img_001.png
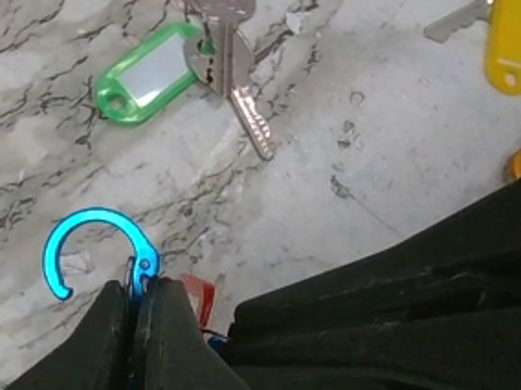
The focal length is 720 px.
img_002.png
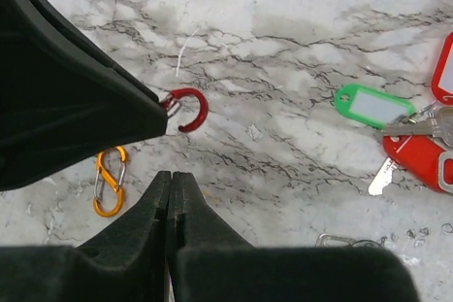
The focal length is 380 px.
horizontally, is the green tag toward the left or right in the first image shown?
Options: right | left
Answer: left
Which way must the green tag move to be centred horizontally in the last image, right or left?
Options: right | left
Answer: left
